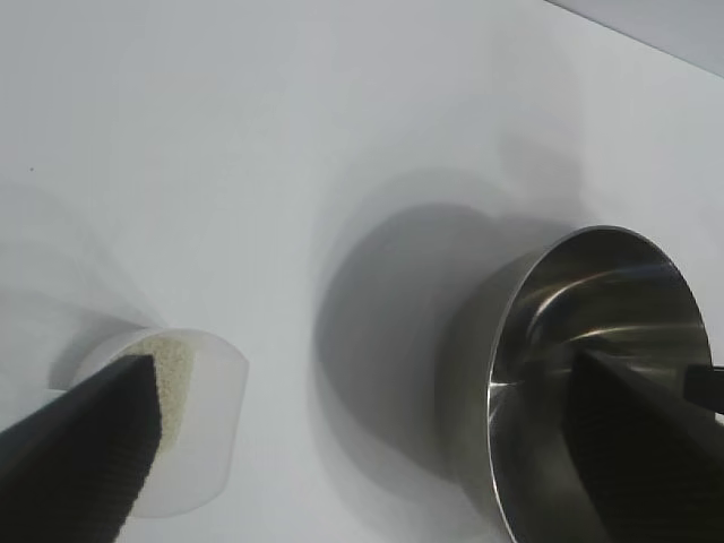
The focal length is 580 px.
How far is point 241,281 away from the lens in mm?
332

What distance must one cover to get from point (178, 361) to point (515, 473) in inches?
9.03

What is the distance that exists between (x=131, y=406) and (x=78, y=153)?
0.735 ft

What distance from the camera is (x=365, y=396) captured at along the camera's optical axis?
361mm

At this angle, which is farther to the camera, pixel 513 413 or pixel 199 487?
pixel 513 413

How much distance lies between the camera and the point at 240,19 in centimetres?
34.6

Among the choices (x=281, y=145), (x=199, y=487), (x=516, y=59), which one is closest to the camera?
(x=199, y=487)

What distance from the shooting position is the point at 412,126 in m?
0.409

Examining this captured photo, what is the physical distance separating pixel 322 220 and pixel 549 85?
0.828 ft

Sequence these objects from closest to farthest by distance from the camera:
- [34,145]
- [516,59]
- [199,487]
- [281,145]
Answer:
[199,487], [34,145], [281,145], [516,59]

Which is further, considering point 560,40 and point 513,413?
point 560,40

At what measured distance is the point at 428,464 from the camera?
14.90 inches

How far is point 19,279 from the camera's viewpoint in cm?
27.7

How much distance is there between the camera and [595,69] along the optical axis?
528 millimetres

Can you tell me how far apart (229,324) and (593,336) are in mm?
254

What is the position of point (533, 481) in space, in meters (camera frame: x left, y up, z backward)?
(-0.105, -0.144, -0.377)

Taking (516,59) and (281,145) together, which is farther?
(516,59)

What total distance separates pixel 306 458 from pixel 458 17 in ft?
1.092

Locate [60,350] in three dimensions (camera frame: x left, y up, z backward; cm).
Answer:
(14.8, -4.5, -28.2)

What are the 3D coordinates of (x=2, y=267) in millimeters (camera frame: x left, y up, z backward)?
(170, -5, -273)

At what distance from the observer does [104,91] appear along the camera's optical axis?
0.993ft

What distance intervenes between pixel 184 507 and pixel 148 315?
0.109 meters

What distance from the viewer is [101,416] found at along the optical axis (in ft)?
0.325
